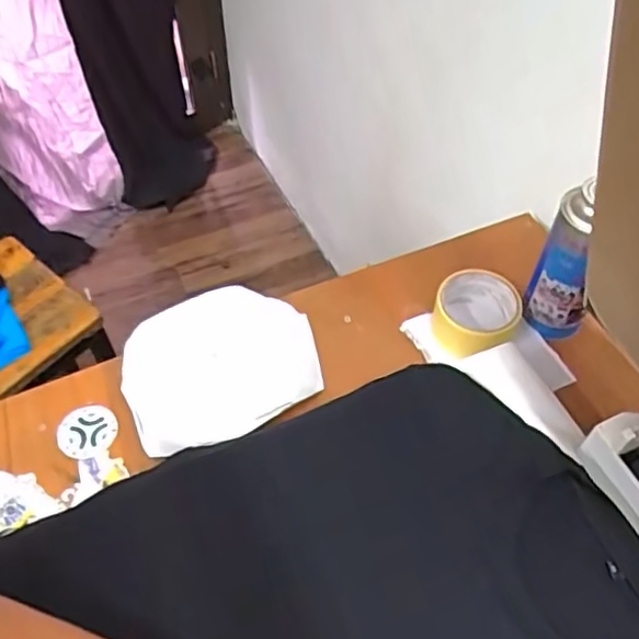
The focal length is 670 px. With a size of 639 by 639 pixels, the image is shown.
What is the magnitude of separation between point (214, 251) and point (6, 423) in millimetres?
1294

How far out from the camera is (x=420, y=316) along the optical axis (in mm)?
751

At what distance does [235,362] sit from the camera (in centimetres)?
70.3

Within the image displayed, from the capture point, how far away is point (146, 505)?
1.693 feet

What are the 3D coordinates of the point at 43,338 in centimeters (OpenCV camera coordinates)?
(-44.2, 3.0, 105.9)

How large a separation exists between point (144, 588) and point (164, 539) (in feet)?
0.12

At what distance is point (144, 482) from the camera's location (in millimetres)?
533

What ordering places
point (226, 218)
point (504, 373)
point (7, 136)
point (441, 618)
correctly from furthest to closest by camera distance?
point (226, 218), point (7, 136), point (504, 373), point (441, 618)

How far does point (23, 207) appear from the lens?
75.45 inches

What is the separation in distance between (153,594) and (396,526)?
0.19 m

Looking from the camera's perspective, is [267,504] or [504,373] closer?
[267,504]

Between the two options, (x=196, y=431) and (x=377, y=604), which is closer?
(x=377, y=604)

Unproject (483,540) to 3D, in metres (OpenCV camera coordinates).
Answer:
(0.120, 0.162, 0.492)

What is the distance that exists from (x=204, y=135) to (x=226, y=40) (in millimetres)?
331

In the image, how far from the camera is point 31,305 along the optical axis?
107.3cm

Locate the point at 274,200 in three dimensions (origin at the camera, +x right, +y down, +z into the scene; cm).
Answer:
(-14.0, -36.9, 209.8)

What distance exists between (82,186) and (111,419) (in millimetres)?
1436

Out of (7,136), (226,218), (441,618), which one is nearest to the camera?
(441,618)

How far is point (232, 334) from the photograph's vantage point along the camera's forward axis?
2.311 feet

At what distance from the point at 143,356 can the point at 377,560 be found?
0.33m

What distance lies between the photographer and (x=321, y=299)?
77.7cm

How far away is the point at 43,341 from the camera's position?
1.06m

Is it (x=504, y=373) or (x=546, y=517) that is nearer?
(x=546, y=517)
